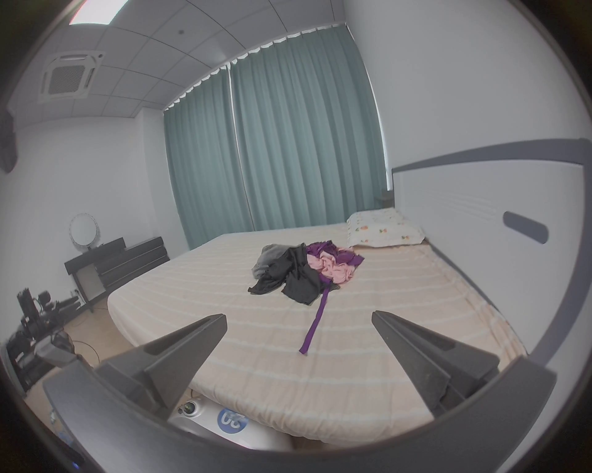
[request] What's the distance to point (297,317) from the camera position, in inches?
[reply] The z-distance from the camera to point (297,317) is 18.5 in.
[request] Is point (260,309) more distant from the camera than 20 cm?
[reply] Yes.
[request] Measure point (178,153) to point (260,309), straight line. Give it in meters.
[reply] From point (178,153) to point (260,309) it is 3.004 m.
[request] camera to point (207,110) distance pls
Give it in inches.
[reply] Along the camera's viewing axis, point (207,110) is 70.2 in out.
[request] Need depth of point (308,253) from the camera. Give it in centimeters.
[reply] Seen from the camera, point (308,253) lies at a depth of 73.9 cm.
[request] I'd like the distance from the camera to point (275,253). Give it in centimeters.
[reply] Point (275,253) is at a depth of 78.3 cm.
